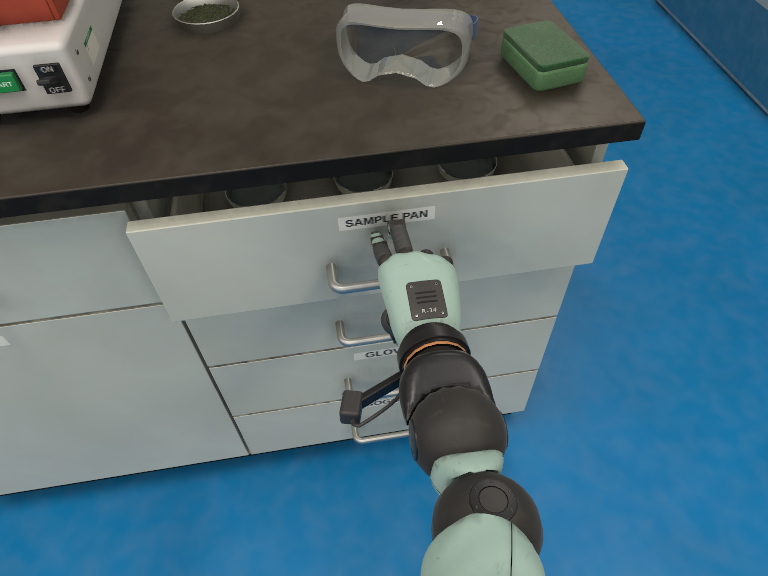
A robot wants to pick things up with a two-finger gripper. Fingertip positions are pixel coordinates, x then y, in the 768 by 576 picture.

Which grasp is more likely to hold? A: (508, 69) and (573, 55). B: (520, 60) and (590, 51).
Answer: A

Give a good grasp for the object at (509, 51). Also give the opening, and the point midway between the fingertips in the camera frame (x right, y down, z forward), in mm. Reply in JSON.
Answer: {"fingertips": [[521, 82], [590, 74]], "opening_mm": 82, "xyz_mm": [197, -240, 647]}

